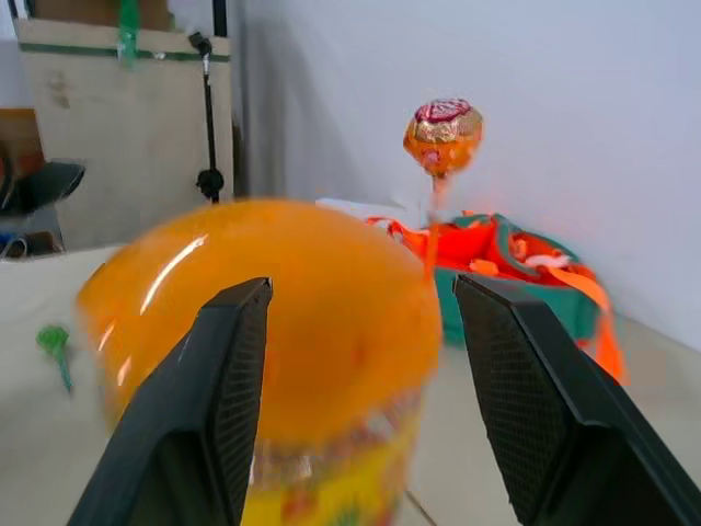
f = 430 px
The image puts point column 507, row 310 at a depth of 3.0 in.
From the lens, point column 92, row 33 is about 33.6 in away.
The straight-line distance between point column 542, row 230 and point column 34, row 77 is 38.7 in.
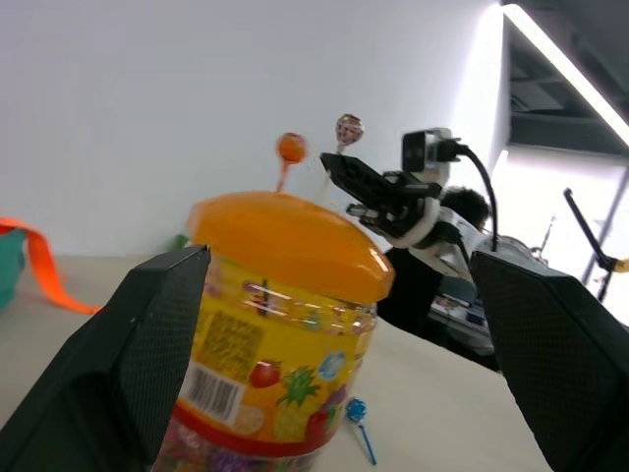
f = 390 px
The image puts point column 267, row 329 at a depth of 6.7 in.
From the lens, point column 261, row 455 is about 7.3 in away.
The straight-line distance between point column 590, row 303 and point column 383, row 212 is 12.7 in.
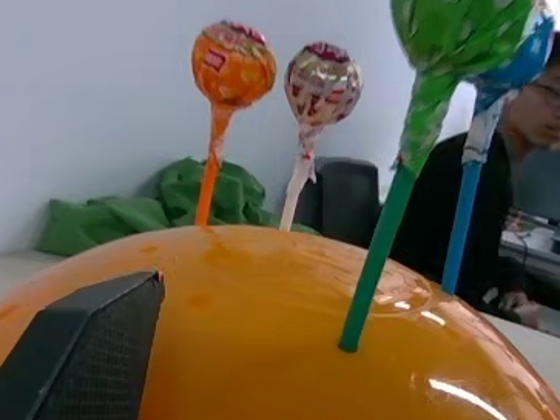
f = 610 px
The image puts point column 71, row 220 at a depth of 31.3 in.
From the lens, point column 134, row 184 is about 35.3 in away.
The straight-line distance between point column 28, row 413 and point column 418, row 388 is 2.8 in.
